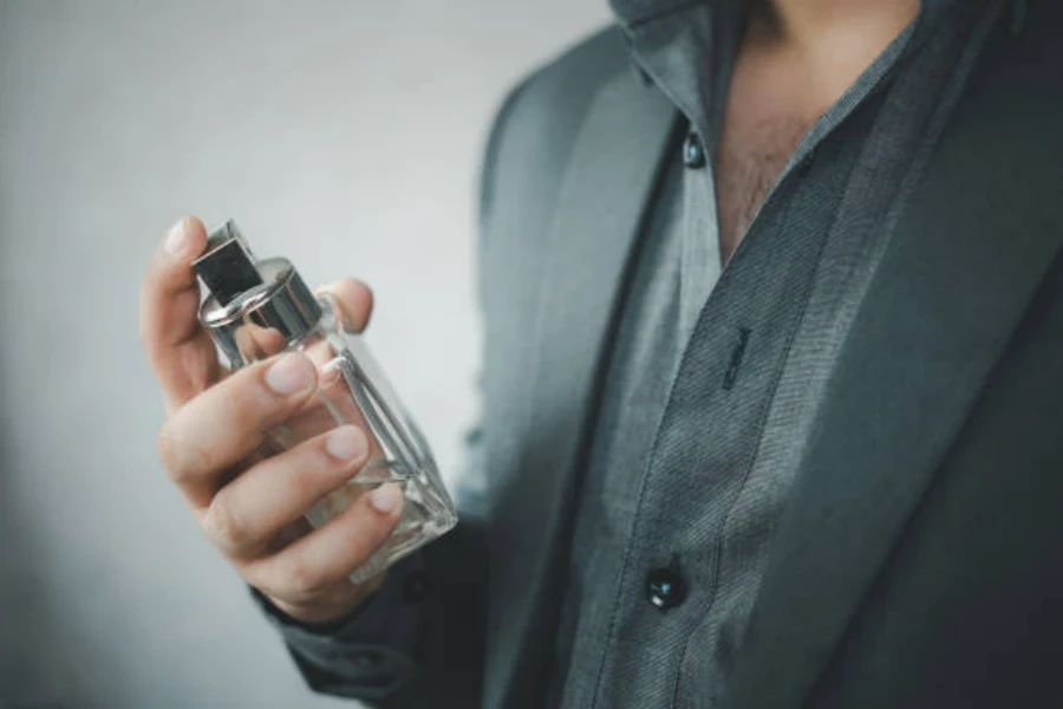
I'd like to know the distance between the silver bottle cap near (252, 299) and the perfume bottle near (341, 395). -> 4.6 centimetres
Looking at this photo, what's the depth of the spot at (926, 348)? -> 26.2 centimetres
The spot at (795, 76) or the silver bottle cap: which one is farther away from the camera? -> the spot at (795, 76)
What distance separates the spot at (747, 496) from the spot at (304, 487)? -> 14.3 centimetres
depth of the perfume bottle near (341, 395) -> 28.6 centimetres
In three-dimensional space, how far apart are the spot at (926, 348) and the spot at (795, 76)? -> 14.4 centimetres
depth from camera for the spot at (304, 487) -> 26.2 centimetres
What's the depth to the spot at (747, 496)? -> 29.5 centimetres
